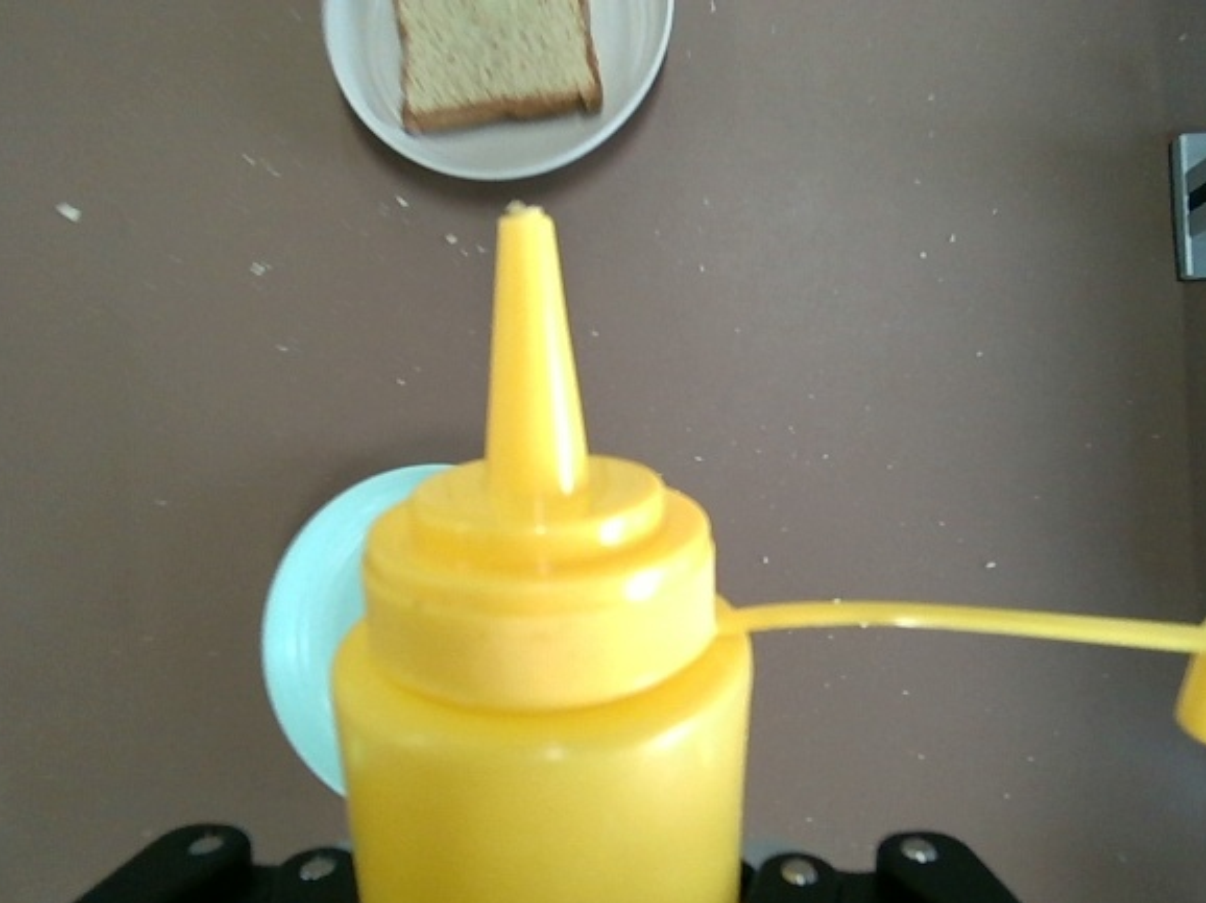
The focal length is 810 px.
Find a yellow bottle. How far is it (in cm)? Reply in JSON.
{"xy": [543, 693], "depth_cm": 7.6}
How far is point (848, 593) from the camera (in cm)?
45.5
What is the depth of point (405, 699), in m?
0.08
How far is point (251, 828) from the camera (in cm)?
47.4
